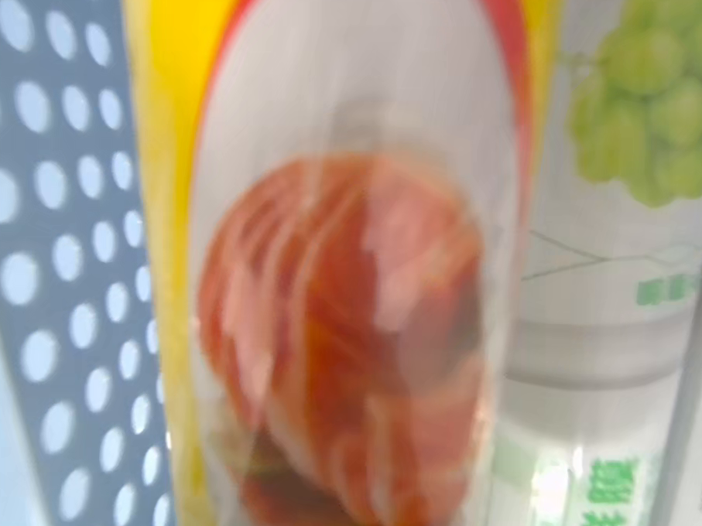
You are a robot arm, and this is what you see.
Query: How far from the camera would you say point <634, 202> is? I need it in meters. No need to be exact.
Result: 0.10 m
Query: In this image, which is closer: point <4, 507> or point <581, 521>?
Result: point <581, 521>
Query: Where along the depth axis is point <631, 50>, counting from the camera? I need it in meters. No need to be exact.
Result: 0.10 m
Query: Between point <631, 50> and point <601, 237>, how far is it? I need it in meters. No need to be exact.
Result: 0.03 m
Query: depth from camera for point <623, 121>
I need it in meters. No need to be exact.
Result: 0.10 m
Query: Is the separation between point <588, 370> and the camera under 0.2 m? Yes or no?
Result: yes
